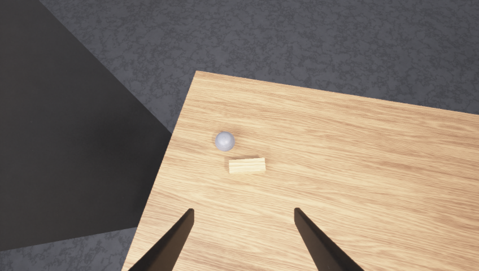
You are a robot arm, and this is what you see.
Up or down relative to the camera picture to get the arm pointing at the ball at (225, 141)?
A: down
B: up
B
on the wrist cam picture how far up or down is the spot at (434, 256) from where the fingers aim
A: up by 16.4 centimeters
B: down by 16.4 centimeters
B
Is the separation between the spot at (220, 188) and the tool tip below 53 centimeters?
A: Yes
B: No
A
